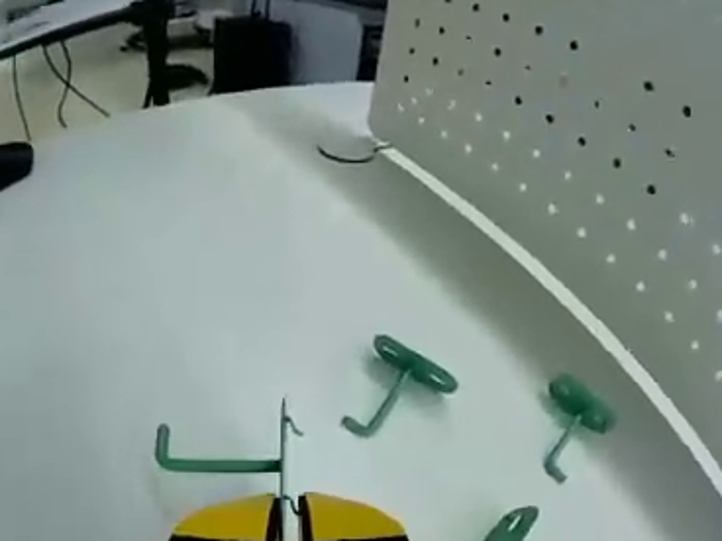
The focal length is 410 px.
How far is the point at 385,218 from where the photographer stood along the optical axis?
0.291 m

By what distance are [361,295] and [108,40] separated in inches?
191.27

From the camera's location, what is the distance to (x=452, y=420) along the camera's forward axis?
0.593ft

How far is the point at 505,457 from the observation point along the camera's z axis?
0.170 meters

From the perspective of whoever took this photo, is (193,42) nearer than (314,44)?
No

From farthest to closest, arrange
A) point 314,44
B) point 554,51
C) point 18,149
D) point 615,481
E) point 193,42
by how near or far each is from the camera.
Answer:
point 193,42
point 314,44
point 18,149
point 554,51
point 615,481

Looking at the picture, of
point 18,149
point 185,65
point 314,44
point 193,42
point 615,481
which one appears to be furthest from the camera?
point 193,42

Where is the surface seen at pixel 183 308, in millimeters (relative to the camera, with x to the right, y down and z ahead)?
(-90, 19, 197)

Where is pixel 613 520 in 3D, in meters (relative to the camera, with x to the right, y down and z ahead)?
(0.133, 0.117, 0.150)

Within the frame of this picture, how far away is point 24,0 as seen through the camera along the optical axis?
311.1 centimetres

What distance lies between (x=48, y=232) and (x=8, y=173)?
10.4 centimetres

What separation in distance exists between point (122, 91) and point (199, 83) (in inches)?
23.12

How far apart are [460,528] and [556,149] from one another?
0.219m

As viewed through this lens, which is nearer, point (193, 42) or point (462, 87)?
point (462, 87)

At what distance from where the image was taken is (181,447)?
5.67 inches

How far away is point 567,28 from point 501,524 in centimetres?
26.1

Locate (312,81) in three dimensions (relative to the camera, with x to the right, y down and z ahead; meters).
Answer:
(-0.238, -1.086, 2.188)

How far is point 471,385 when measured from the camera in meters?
0.197

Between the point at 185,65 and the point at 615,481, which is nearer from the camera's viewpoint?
the point at 615,481

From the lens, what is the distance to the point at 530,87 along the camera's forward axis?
23.5 centimetres

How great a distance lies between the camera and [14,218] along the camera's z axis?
22.3 centimetres

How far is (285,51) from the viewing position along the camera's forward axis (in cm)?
218.0

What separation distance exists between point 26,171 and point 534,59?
1.302ft
